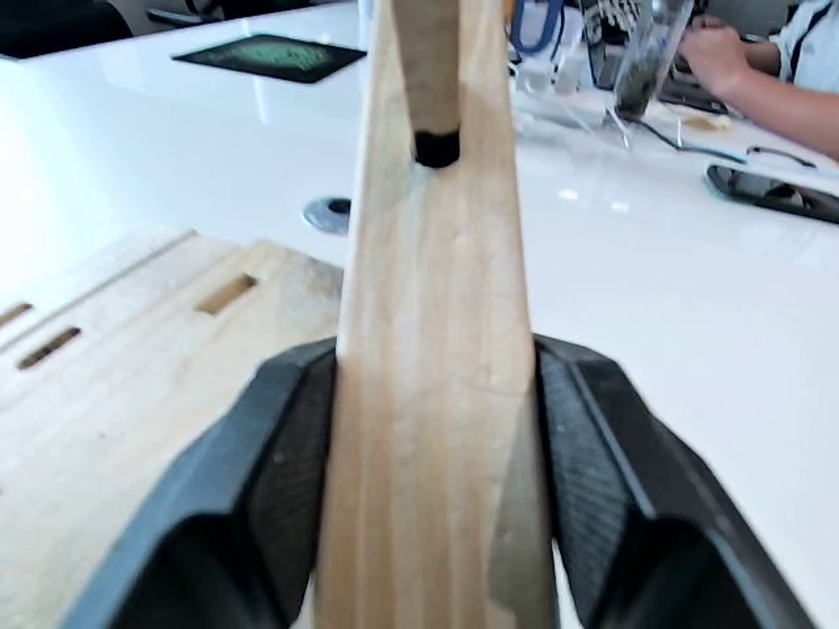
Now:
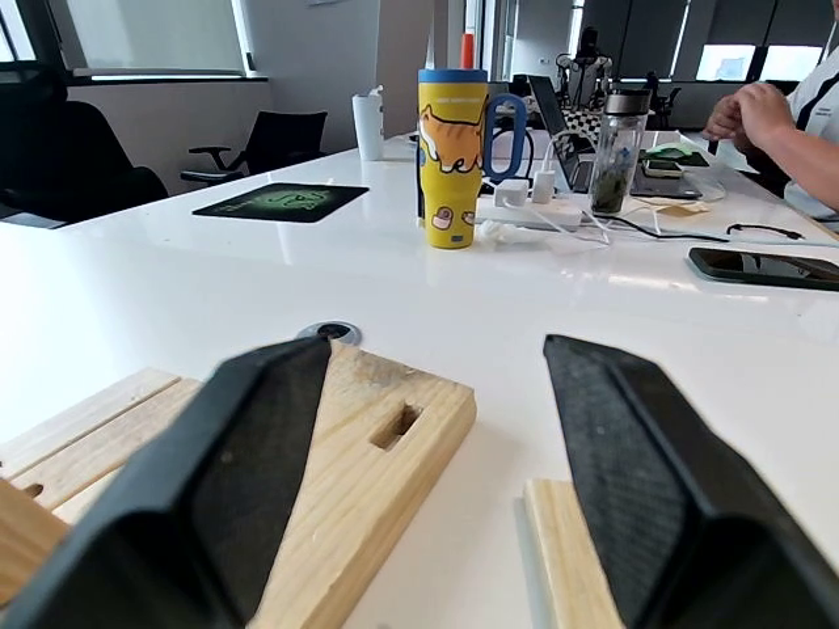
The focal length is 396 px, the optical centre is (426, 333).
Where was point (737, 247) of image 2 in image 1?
[753, 169]
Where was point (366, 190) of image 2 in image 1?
[364, 54]
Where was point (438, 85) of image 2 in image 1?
out of view
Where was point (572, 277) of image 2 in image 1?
[589, 180]
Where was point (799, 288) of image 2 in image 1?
[804, 217]
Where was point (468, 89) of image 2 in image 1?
out of view
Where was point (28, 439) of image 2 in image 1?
[46, 281]
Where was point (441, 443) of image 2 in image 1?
hidden
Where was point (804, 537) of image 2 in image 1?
on the gripper
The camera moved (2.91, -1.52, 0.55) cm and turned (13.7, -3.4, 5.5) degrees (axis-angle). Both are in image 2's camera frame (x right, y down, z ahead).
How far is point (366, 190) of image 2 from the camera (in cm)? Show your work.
Match in image 1: (364, 54)
Lens distortion: small
With the camera's turn undone = (364, 54) rotated by (-13.7, 3.4, -5.5) degrees = (375, 184)
Shift in x = 375 - 366 = 9 px, too small to triangulate
Depth by eye ~ 84.2 cm
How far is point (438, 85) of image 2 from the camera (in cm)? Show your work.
Match in image 1: out of view, so can't triangulate
Depth by eye ~ 44.5 cm
